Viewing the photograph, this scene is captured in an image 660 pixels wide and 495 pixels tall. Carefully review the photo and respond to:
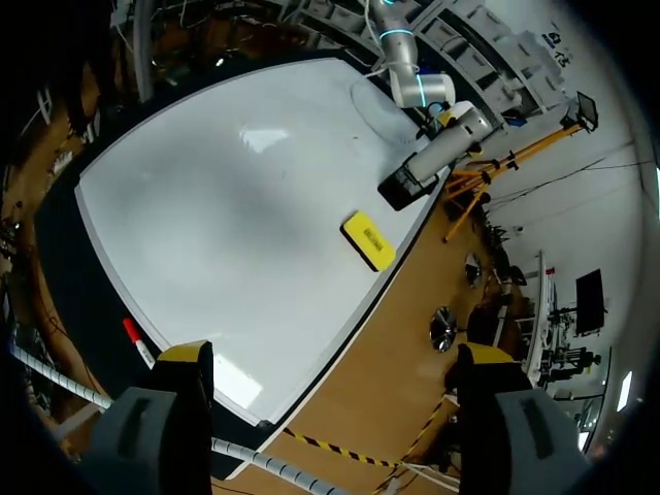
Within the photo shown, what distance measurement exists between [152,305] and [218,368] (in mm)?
133

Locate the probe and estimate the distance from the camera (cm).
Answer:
(446, 153), 30.2 cm

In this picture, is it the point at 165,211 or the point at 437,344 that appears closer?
the point at 165,211

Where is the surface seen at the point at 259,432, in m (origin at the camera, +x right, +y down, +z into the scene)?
(-0.120, 0.284, 0.239)

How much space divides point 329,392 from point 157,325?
1101mm

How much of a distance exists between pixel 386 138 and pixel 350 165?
18.2 cm

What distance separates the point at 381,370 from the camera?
3.994ft

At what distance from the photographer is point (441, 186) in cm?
58.7

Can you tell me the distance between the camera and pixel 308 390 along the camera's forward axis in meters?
0.30

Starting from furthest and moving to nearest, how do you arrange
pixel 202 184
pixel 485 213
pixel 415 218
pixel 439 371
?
pixel 485 213
pixel 439 371
pixel 415 218
pixel 202 184

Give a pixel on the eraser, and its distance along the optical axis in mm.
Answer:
(368,238), 381 mm

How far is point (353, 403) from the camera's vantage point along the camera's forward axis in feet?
3.56

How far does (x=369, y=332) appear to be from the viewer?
4.100ft

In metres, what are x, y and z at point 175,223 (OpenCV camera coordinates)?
(-0.244, -0.045, 0.265)

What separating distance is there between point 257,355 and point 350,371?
1.03 metres

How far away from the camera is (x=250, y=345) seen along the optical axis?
27.7 cm

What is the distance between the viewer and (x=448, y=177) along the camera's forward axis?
63.4cm

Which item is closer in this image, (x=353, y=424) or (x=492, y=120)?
(x=353, y=424)

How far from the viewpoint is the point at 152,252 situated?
23.9cm
